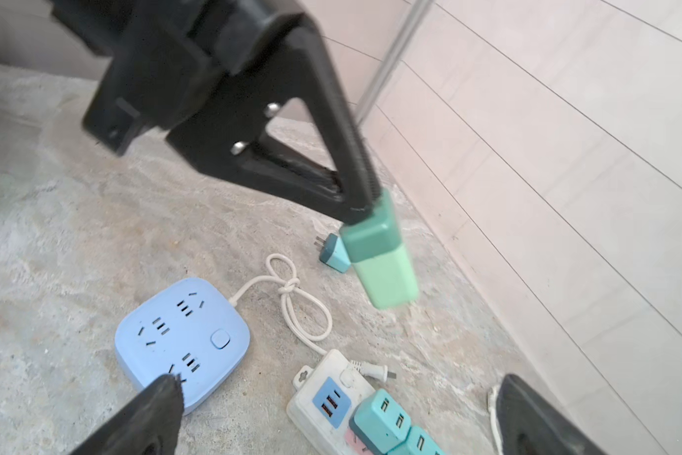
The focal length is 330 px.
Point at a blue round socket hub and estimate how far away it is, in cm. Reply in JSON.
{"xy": [180, 338], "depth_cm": 30.6}
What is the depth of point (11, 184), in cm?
36.3
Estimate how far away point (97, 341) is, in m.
0.303
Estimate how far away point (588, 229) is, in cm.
53.7
